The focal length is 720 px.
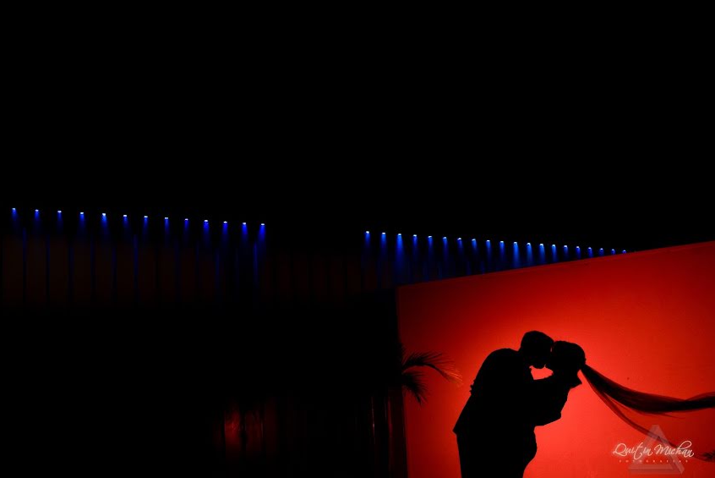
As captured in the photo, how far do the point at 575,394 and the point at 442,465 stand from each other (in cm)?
197

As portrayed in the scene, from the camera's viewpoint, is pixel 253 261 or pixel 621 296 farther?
pixel 253 261

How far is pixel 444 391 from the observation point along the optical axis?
9117 millimetres

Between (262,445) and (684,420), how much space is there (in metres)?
5.17

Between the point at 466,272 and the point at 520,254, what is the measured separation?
3.63 ft

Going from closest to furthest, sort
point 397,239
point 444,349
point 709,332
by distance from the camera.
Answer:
point 709,332
point 444,349
point 397,239

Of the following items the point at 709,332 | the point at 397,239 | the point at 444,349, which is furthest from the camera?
the point at 397,239

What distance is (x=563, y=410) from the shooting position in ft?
27.1

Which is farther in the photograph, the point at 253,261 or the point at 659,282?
the point at 253,261

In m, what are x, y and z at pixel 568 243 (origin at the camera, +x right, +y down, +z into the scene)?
(3.57, 0.07, 12.31)

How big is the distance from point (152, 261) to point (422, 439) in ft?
13.9

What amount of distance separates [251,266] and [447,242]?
129 inches

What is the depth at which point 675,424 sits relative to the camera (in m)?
7.54

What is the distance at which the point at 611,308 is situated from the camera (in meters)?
8.04

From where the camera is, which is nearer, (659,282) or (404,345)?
(659,282)

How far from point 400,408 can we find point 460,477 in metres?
1.20

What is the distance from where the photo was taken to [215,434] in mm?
9280

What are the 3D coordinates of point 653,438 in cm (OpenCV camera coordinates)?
(312, 210, 766)

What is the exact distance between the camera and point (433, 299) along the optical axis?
30.7 feet

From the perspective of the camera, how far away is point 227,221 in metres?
10.1

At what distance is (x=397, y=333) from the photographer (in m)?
9.69

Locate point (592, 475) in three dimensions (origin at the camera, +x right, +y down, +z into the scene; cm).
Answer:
(260, 262, 802)

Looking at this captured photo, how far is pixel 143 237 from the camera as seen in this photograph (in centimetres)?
958
